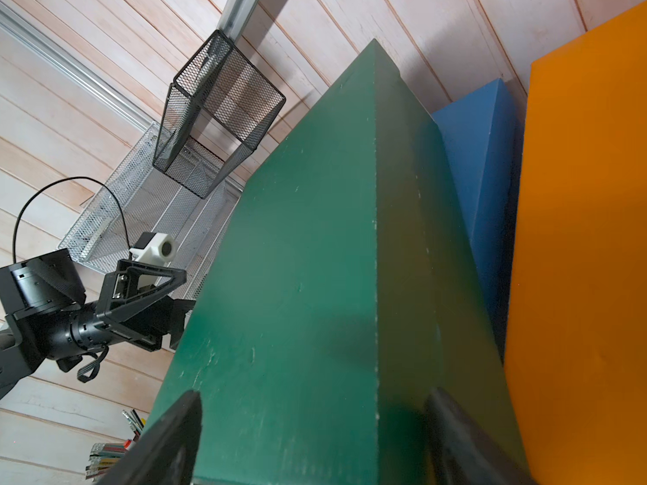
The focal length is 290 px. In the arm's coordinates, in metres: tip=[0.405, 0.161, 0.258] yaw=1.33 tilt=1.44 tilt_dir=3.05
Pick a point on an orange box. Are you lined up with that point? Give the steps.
Orange box: at (627, 349)
Going straight down, the gripper lands at: (337, 415)
Error right in the image ≈ 0.081 m
Error up in the image ≈ 0.038 m
Image right, in the arm's axes = (cos(yaw), sin(yaw)) = (cos(1.33), sin(1.33)) = (0.238, 0.971)
Image up, in the arm's axes = (-sin(yaw), cos(yaw)) = (-0.971, 0.238)
Move = error right × image right + error up × image up = 0.081 × (0.238, 0.971) + 0.038 × (-0.971, 0.238) = (-0.018, 0.088) m
New position = tip + move = (0.405, 0.161) + (-0.018, 0.088) = (0.387, 0.249) m
Distance to move = √((-0.018)² + 0.088²) = 0.090 m
Lined up (within 0.02 m)? 0.090 ≥ 0.02, so no
